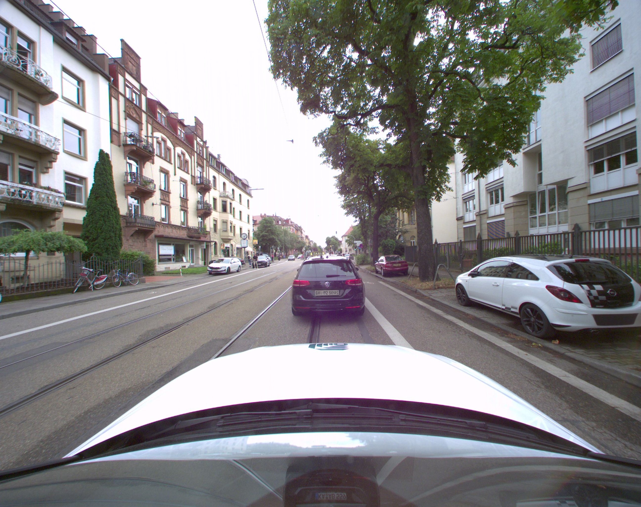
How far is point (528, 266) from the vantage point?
4.75 metres

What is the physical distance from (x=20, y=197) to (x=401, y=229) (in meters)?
39.7

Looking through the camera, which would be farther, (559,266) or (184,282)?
(184,282)

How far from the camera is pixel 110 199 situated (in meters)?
13.4

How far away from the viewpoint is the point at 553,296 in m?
4.12

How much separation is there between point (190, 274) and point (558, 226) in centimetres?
2792

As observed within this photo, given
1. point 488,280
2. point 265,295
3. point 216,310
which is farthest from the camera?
point 265,295

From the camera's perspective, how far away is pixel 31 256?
11371 millimetres

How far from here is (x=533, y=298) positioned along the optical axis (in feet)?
14.5

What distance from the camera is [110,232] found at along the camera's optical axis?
13075 mm

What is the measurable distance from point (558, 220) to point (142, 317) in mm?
22398

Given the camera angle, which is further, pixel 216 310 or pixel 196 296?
pixel 196 296

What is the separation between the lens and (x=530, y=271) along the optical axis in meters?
4.60

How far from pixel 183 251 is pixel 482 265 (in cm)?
3525

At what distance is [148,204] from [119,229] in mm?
11876

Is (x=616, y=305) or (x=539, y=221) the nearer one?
(x=616, y=305)

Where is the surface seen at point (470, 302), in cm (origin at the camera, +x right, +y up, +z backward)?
(411, -140, -678)

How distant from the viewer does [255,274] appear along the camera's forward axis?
19.7m

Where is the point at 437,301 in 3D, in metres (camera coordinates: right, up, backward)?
(3.61, -1.57, -7.70)

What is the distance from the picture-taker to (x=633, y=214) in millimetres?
11373

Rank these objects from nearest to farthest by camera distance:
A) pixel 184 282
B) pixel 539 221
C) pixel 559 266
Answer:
pixel 559 266 < pixel 184 282 < pixel 539 221

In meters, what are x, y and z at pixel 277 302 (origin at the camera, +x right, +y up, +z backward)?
(-1.52, -1.58, -7.62)

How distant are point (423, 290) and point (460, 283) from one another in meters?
2.39
